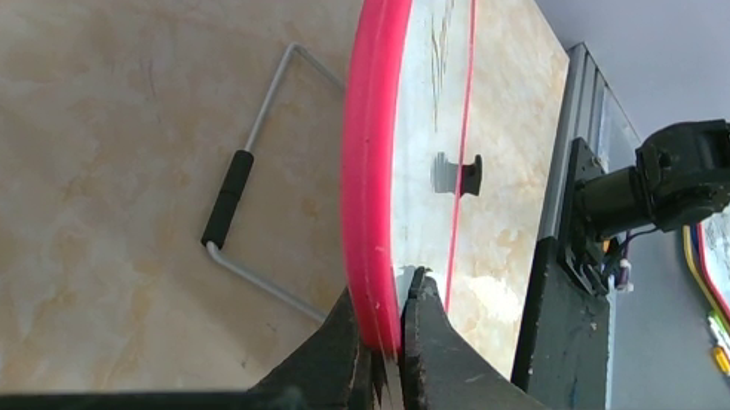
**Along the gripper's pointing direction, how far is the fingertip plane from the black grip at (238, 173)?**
11.7 centimetres

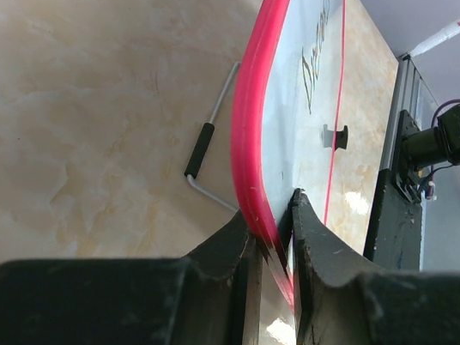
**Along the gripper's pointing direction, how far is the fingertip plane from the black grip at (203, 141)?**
11.3 centimetres

